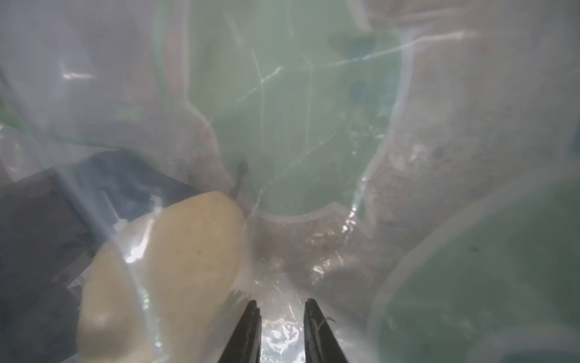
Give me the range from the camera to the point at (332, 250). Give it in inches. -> 3.6 inches
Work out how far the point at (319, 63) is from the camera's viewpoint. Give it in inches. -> 3.0 inches
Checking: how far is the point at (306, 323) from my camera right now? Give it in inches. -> 3.3 inches
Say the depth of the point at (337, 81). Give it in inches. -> 2.9 inches
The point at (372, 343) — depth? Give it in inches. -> 3.5 inches
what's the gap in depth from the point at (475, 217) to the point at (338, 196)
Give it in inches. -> 0.9 inches
